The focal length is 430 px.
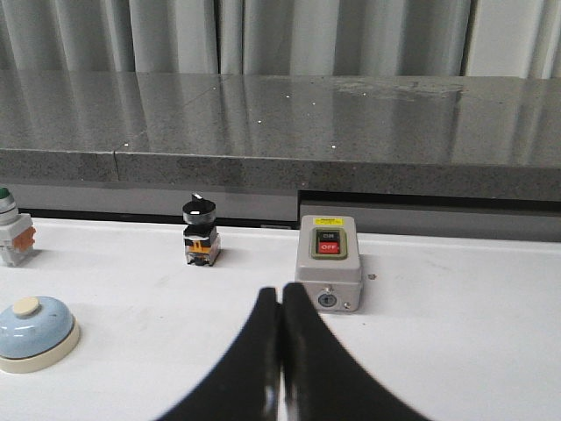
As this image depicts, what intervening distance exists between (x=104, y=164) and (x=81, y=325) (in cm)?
21.2

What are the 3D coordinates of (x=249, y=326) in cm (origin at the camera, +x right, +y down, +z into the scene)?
(-0.6, 2.6, 9.0)

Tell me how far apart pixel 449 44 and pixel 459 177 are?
67.8cm

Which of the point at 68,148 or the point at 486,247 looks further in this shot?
the point at 68,148

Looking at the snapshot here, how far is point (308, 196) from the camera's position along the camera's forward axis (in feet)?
1.773

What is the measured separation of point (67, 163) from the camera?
53.1cm

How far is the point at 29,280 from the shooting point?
0.449 meters

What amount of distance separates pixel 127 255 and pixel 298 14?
0.808 m

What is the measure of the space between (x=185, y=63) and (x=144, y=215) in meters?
0.655

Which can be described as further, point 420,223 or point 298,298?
point 420,223

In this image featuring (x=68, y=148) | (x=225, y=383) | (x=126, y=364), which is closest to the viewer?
(x=225, y=383)

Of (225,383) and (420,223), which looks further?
(420,223)

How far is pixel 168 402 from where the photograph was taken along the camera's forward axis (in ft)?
1.029

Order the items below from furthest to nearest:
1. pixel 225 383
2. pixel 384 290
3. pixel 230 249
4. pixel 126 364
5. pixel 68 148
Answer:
pixel 68 148 > pixel 230 249 > pixel 384 290 > pixel 126 364 > pixel 225 383

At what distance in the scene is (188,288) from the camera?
17.17 inches

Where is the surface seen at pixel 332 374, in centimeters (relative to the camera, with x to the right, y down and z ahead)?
(0.9, 2.9, 7.2)

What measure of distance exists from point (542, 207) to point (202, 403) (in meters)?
0.539

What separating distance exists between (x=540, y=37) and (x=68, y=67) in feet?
3.778

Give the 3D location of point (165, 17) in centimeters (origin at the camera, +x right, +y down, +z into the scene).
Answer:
(-28.0, -45.7, 108.5)

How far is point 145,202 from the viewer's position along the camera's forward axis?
0.557 meters

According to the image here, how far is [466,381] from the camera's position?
0.327 m

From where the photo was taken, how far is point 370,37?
42.51 inches

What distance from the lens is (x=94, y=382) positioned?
32.9 cm
